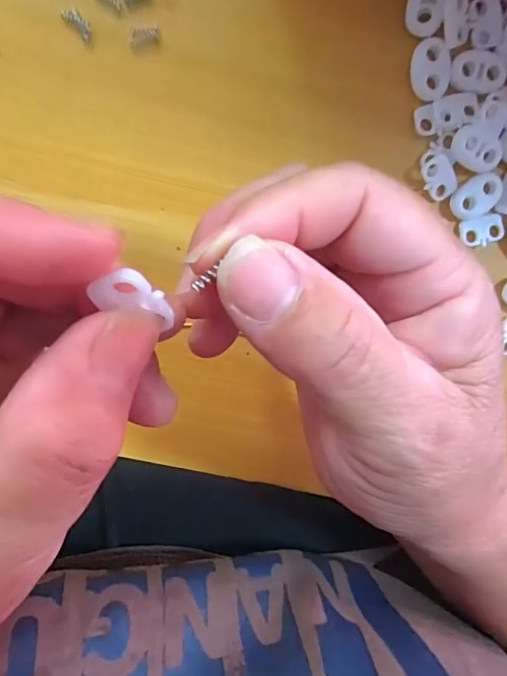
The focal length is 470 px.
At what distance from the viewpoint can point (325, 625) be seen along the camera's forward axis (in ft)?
0.546

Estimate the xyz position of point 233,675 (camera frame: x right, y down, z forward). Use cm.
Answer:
(-0.6, 11.1, 15.5)

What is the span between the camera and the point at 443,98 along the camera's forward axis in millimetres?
191

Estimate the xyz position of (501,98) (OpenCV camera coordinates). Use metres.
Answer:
(0.100, -0.096, 0.190)

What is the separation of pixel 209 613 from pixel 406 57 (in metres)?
0.225

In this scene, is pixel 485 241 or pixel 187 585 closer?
pixel 187 585

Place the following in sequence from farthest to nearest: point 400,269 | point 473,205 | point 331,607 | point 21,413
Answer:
point 473,205 → point 331,607 → point 400,269 → point 21,413

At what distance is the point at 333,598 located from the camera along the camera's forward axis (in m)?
0.179

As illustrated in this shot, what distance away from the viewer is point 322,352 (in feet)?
0.307

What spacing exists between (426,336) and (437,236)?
23 mm

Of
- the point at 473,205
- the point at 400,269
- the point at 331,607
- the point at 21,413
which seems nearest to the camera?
the point at 21,413

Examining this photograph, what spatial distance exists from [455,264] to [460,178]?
0.114 meters

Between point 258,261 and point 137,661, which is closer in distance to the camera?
point 258,261

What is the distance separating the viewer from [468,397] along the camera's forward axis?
0.112 m

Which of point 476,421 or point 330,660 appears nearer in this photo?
point 476,421

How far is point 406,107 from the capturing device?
0.195 metres

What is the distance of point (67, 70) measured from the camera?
0.191 m

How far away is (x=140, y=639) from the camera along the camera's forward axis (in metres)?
0.156

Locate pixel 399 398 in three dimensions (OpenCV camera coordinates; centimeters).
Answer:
(3.1, 1.3, 9.9)

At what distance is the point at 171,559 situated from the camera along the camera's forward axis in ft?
0.601

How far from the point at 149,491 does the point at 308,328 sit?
155mm

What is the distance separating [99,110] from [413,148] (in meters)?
0.132

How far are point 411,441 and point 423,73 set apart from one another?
15.9 cm
